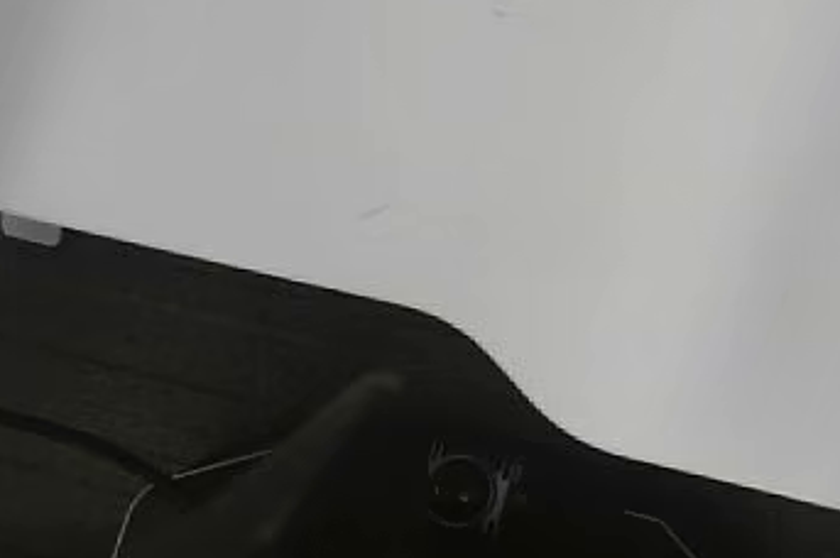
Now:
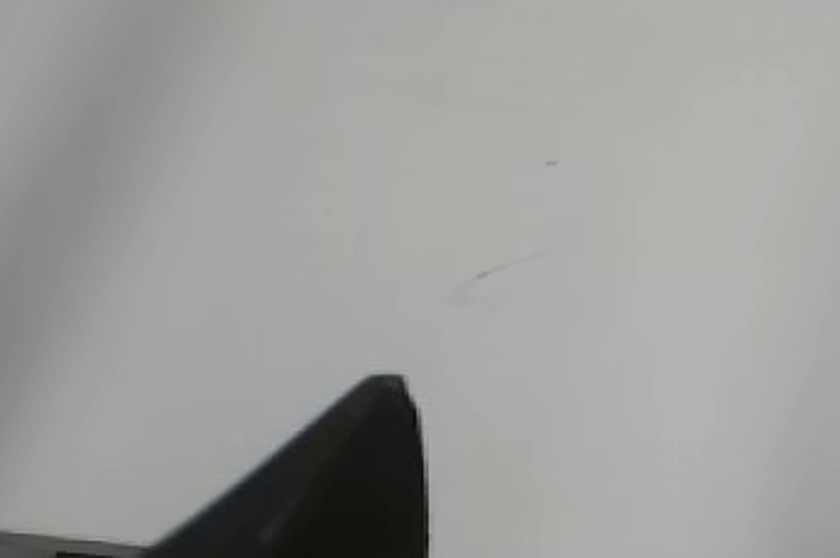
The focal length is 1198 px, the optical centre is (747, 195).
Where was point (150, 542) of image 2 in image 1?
[178, 251]
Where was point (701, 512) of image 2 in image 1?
[752, 294]
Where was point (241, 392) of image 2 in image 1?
[261, 96]
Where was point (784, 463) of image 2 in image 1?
out of view
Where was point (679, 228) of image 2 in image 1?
out of view
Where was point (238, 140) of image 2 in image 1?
out of view
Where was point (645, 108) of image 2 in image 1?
out of view
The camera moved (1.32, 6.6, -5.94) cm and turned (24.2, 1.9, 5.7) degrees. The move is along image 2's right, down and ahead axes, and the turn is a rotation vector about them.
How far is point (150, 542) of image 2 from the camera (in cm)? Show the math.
Match in image 1: (178, 251)
Lens distortion: small
Without the rotation = (178, 251) rotated by (-24.2, -1.9, -5.7) degrees = (86, 880)
Shift in y = 880 − 542 = 338 px
Pixels from centre = 880 − 195 = 685 px
Depth = (focal length × move down − pixels from centre × move ahead) / shift = (1198 × 6.6 − 685 × (-5.94)) / 338 = (7906.8 − (-4068.9)) / 338 = 11975.7 / 338 = 35.4 cm
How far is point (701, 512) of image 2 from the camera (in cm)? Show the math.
Match in image 1: (752, 294)
Lens distortion: small
Without the rotation = (752, 294) rotated by (-24.2, -1.9, -5.7) degrees = (749, 857)
Shift in y = 857 − 512 = 345 px
Pixels from centre = 857 − 195 = 662 px
Depth = (focal length × move down − pixels from centre × move ahead) / shift = (1198 × 6.6 − 662 × (-5.94)) / 345 = (7906.8 − (-3932.28)) / 345 = 11839.08 / 345 = 34.3 cm
